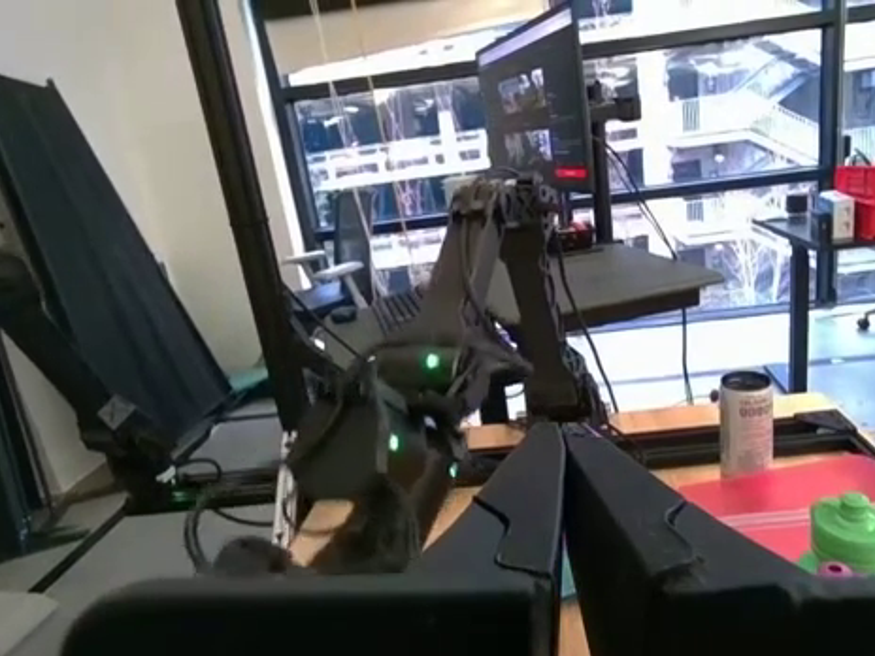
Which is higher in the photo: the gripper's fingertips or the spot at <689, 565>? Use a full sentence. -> The gripper's fingertips are higher in the photo.
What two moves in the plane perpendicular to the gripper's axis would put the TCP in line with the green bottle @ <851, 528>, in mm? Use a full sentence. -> The alignment correction needed for the green bottle @ <851, 528> in the gripper's frame is 203 millimeters to the right and 188 millimeters down.
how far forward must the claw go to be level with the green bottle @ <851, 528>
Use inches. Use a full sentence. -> Depth-wise, along the approach, the green bottle @ <851, 528> lies in front of the fingers by 8.7 inches.
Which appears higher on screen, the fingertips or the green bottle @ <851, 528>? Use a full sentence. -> In the photo, the fingertips appear higher than the green bottle @ <851, 528>.
